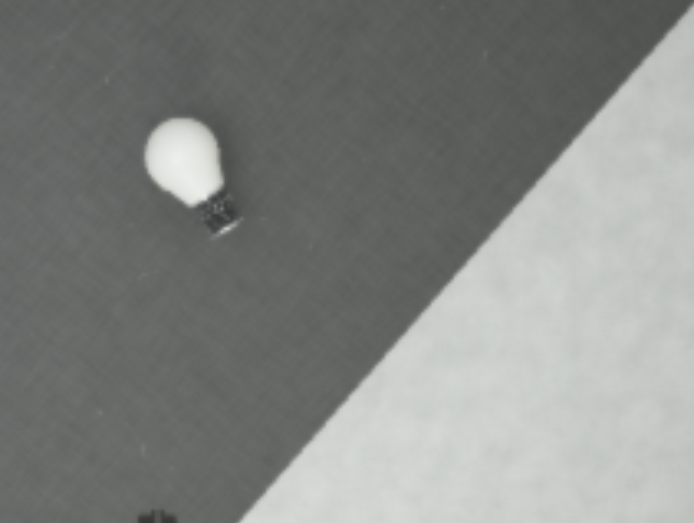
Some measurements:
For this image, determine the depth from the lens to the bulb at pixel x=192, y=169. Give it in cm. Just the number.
39.6
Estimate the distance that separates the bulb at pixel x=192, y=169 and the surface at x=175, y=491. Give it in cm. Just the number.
22.8
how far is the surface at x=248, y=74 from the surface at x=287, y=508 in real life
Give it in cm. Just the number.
105.6
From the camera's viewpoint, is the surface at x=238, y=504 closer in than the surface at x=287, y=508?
yep
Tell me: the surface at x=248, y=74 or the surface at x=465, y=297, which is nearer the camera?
surface at x=248, y=74
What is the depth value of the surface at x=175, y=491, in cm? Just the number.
44.0
